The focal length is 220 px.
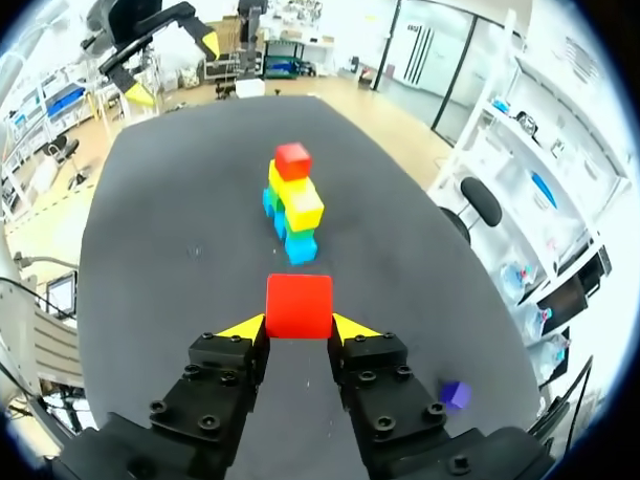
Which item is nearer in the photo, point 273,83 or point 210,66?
point 210,66

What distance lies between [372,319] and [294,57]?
3.725 m

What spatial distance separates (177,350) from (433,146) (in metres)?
2.854

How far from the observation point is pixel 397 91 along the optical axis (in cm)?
296.0

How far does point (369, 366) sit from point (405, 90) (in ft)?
13.203

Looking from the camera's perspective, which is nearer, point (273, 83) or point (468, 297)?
point (468, 297)

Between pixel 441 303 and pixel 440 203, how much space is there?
148.8cm

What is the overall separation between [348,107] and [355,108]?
9.7 centimetres

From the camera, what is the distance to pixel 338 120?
1.848 ft

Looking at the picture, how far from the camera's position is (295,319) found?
92mm

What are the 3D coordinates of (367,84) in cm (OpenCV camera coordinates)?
(83.5, -260.9, 300.2)

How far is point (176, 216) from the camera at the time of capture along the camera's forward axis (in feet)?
0.931

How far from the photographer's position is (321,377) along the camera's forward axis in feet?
0.672

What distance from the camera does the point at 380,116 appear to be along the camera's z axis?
7.806 feet

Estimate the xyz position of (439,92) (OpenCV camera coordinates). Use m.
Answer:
(1.987, -2.368, 2.621)

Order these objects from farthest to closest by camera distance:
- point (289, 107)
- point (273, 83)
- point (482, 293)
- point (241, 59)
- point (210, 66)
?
point (273, 83)
point (210, 66)
point (241, 59)
point (289, 107)
point (482, 293)

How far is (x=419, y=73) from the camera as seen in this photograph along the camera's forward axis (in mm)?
2589

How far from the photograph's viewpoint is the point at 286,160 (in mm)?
218

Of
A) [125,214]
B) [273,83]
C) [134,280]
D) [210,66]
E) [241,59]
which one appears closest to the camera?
[134,280]

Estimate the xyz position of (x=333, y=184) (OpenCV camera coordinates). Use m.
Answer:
(0.025, -0.098, 0.388)

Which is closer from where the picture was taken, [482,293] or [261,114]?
[482,293]

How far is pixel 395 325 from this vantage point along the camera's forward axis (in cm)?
25.6

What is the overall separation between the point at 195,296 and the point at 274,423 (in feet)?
0.562
